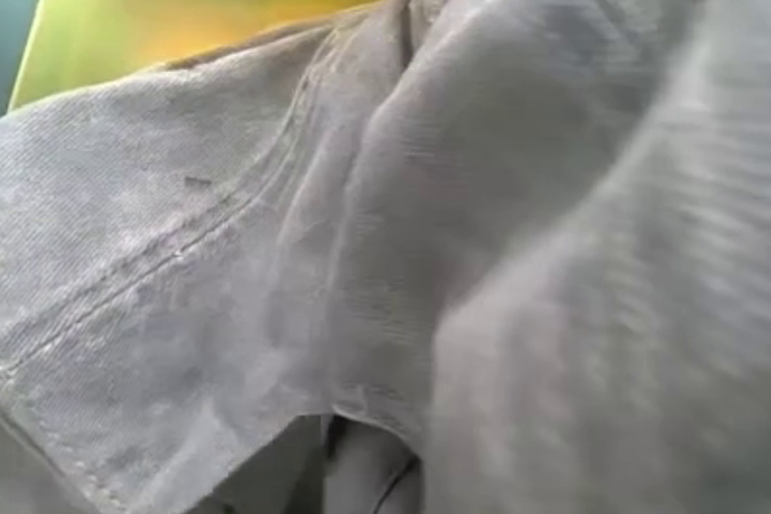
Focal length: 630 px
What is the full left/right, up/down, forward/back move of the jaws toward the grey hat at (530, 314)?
Right by 0.016 metres, up by 0.026 metres, back by 0.010 metres.
